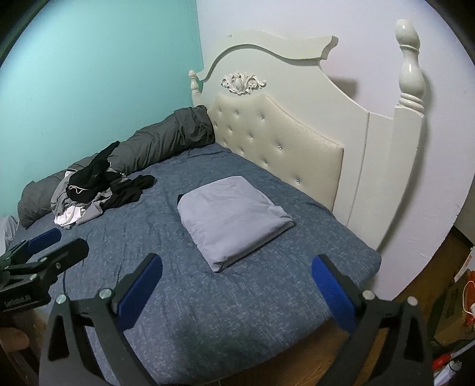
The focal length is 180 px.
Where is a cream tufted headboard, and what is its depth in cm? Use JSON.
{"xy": [276, 110], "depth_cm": 56.1}
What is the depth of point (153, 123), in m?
1.096
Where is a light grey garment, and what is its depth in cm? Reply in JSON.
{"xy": [226, 216], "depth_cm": 50.2}
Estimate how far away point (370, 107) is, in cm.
33.9
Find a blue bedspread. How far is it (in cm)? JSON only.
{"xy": [205, 324], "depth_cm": 32.2}
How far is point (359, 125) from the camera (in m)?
0.330
